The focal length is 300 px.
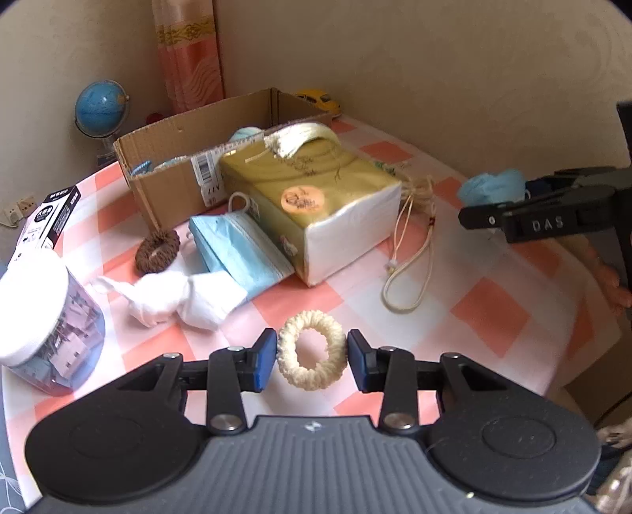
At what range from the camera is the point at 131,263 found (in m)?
0.241

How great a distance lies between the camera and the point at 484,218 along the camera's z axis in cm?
18.6

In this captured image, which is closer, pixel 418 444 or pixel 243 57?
pixel 418 444

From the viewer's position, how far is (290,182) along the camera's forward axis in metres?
0.206

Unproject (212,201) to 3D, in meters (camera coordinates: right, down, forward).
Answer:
(-0.099, -0.064, 0.274)

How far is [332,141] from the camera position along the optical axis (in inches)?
9.97

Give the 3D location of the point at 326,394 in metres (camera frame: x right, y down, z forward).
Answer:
(0.008, 0.078, 0.166)

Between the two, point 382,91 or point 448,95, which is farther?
point 382,91

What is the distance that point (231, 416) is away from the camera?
0.206ft

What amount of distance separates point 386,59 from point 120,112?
91.3cm

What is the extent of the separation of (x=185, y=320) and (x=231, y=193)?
12.5cm

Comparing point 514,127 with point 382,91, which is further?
point 382,91

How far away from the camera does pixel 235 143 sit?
0.817 feet

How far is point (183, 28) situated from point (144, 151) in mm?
572

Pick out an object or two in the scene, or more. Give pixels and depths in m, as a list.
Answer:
- cardboard box (177, 174): 0.229 m
- checked table (490, 316): 0.197 m
- cream scrunchie (311, 349): 0.187 m

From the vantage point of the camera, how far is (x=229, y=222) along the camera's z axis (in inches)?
8.77

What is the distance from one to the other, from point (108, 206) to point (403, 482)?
0.398m

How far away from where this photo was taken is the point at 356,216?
19.9 cm
